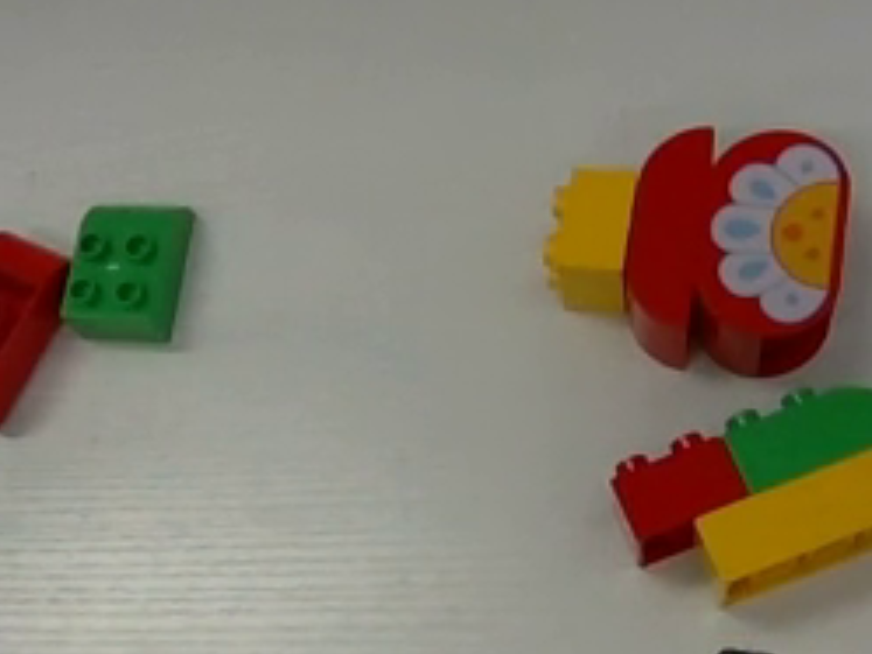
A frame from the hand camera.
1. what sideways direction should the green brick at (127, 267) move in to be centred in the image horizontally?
Right.
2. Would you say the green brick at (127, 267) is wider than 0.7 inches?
Yes.
